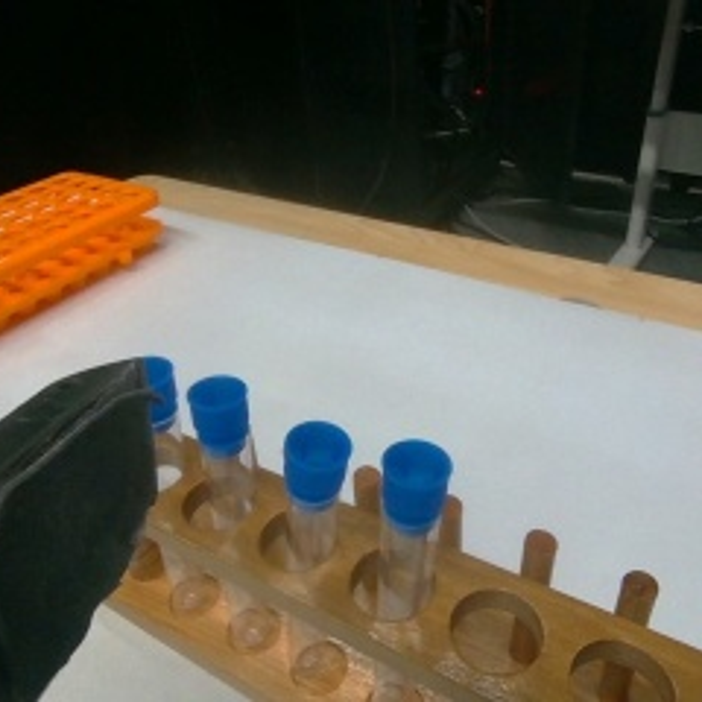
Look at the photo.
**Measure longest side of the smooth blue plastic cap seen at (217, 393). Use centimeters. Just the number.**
2.2

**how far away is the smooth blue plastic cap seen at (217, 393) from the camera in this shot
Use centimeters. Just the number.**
17.7

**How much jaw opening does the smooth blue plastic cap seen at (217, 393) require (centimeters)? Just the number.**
1.4

